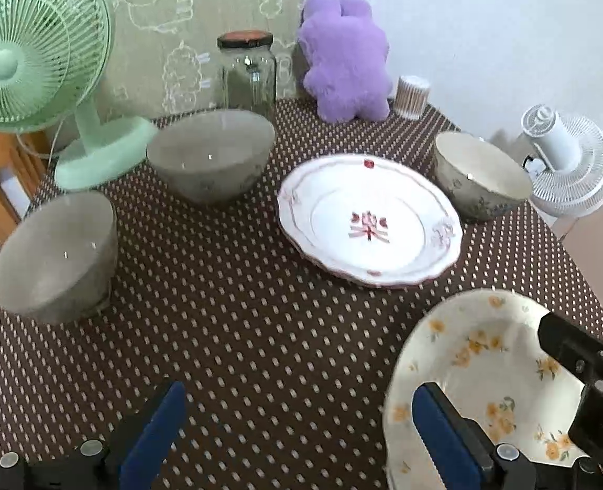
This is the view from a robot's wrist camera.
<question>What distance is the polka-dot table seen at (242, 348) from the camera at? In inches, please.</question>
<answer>8.6 in</answer>
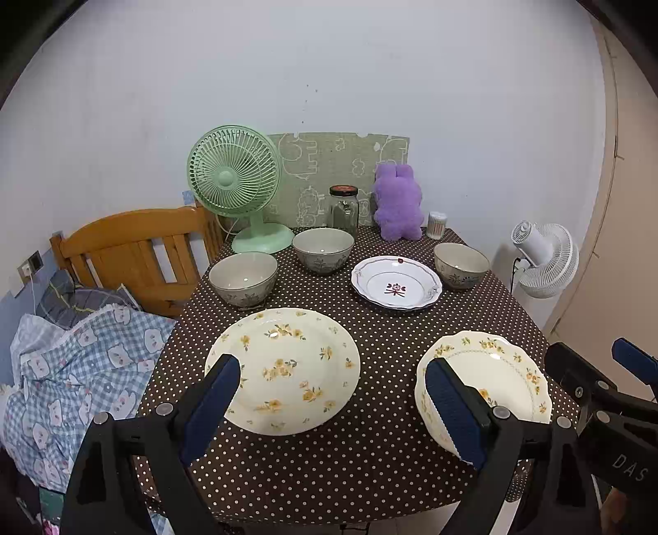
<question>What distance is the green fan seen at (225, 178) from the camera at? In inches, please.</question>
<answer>17.0 in</answer>
